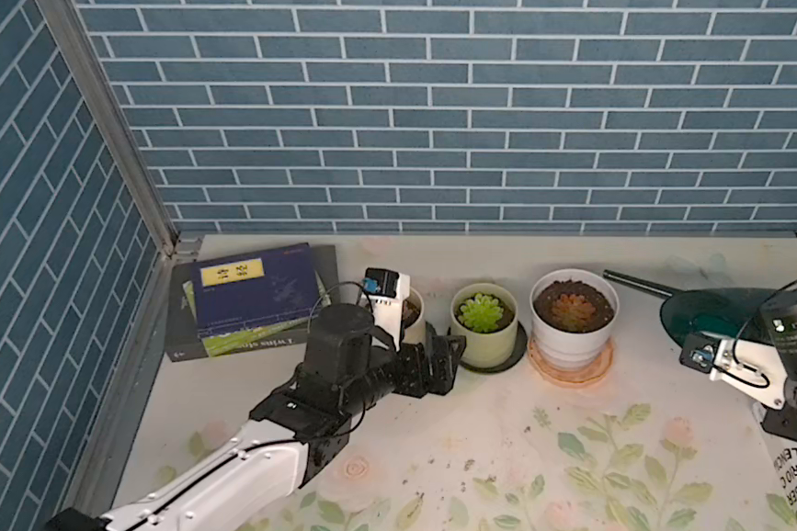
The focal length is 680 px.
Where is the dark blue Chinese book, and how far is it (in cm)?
(237, 292), 105.0 cm
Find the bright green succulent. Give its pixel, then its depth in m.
(482, 311), 1.007 m
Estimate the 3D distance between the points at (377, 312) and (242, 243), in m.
0.570
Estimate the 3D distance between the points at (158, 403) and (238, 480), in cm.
56.0
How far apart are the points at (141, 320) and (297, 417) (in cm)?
68.1
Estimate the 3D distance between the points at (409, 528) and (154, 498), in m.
0.457
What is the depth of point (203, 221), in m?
1.247
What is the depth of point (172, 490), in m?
0.504
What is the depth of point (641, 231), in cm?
129.0
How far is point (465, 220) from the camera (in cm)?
126.0
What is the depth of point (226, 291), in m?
1.049
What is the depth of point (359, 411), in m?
0.712
